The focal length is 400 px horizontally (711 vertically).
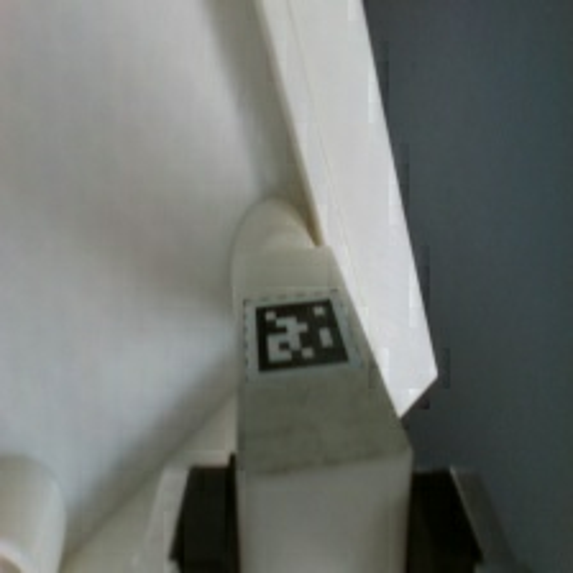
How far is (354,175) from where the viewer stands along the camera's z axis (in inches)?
5.34

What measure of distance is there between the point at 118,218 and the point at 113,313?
2.1cm

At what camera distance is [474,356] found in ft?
0.655

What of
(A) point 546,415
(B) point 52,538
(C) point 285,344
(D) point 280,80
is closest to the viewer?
(C) point 285,344

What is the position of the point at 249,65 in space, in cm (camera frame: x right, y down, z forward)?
(-1.5, -4.4, 14.6)

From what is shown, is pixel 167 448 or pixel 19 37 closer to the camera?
pixel 19 37

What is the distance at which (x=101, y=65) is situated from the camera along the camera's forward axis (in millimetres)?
136

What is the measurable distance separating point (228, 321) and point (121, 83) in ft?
0.208

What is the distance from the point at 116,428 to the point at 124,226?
0.048m

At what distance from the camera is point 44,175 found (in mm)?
139

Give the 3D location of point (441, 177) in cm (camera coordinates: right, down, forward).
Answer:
(6.5, -2.5, 17.5)

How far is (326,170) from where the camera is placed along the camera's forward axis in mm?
133

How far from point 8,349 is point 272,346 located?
0.383 feet

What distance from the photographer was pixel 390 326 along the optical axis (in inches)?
5.96

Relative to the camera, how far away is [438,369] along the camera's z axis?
197 mm

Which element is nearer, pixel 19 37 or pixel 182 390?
pixel 19 37

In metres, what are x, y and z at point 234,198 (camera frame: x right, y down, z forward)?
(-0.022, -0.018, 0.155)

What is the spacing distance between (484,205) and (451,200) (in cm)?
1.7

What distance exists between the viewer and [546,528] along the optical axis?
238 millimetres

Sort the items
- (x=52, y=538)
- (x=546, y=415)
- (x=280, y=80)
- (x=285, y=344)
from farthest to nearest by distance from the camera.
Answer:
1. (x=546, y=415)
2. (x=52, y=538)
3. (x=280, y=80)
4. (x=285, y=344)

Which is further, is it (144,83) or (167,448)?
(167,448)

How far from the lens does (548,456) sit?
0.740 ft
